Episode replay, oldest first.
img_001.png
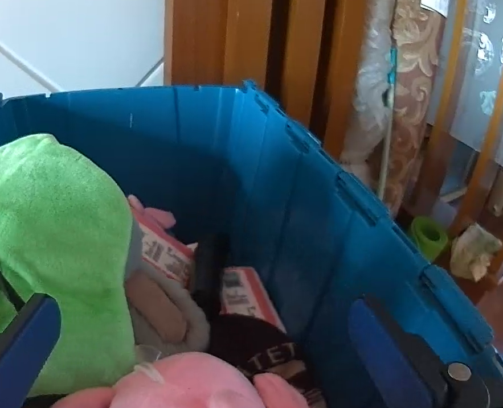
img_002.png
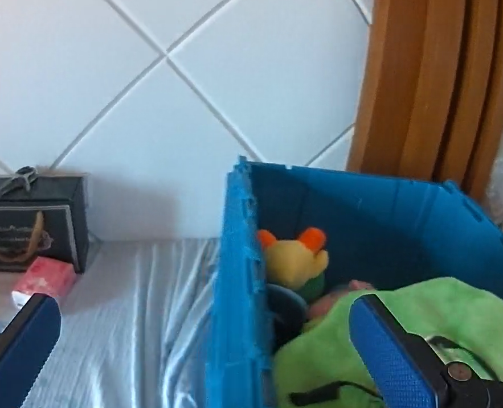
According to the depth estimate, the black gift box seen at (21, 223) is 0.55 m from the camera.
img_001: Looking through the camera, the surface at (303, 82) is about 0.75 m away.
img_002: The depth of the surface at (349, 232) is 0.59 m.
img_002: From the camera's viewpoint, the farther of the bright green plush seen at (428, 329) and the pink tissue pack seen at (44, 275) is the pink tissue pack.
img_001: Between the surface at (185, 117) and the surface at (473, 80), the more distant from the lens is the surface at (473, 80).
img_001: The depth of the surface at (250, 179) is 0.44 m.
